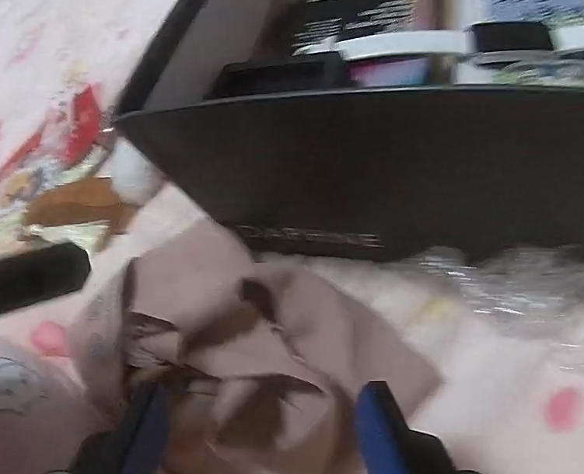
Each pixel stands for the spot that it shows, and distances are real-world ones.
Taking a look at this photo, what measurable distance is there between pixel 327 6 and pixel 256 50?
0.05m

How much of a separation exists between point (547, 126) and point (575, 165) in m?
0.02

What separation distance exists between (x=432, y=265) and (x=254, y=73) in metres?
0.12

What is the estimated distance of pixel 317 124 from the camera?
14.7 cm

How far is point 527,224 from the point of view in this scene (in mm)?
162

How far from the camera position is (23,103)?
0.46 meters

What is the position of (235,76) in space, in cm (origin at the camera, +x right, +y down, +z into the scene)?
(-2.8, -8.2, 23.4)

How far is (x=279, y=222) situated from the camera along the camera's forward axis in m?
0.22

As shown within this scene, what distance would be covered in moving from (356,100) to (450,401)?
11.6 centimetres

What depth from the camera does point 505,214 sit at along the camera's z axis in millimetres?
161

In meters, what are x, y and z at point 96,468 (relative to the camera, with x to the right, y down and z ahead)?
(-0.037, 0.044, 0.078)

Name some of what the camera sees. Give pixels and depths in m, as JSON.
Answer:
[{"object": "crumpled cloth", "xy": [259, 342], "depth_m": 0.183}, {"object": "box", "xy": [501, 169], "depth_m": 0.140}]

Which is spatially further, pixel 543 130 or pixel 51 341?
pixel 51 341

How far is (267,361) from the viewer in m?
0.17

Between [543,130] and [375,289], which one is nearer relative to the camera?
[543,130]

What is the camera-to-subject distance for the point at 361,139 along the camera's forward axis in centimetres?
14.9

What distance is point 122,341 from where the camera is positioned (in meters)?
0.20
